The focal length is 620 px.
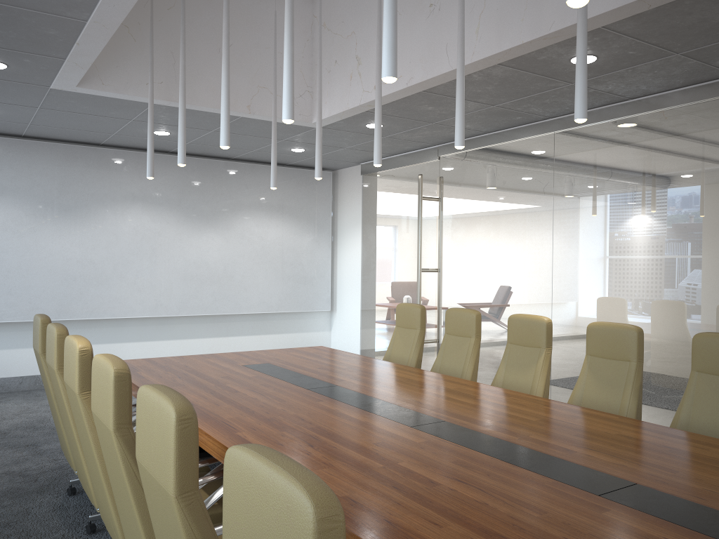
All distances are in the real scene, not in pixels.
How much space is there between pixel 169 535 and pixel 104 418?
0.77 m

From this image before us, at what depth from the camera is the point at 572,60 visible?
507 cm

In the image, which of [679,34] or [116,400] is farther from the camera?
[679,34]

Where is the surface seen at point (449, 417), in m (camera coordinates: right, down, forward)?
(0.54, 0.89, 3.74)

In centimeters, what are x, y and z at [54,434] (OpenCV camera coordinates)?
(-318, 172, 649)

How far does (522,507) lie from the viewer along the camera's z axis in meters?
2.36

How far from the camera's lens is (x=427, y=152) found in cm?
900

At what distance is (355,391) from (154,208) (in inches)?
239

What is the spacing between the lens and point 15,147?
837cm

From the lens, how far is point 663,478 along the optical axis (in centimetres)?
269

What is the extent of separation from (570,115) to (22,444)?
21.8 ft

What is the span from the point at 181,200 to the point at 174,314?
5.76 feet

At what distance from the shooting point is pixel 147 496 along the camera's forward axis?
2.09 m

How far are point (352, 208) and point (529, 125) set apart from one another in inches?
159

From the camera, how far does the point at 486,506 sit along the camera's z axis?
2361 millimetres

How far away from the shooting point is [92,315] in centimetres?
892

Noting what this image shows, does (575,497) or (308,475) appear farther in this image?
(575,497)

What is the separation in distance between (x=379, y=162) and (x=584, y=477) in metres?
3.14

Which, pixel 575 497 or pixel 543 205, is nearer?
pixel 575 497

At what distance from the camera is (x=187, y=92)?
662 cm

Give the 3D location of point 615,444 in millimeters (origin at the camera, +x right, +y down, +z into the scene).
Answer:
(1317, 902, 3204)

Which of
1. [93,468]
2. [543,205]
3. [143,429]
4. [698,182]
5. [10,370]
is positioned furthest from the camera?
[10,370]

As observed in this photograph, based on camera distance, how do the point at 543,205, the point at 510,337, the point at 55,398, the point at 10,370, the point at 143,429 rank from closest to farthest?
the point at 143,429 < the point at 55,398 < the point at 510,337 < the point at 543,205 < the point at 10,370
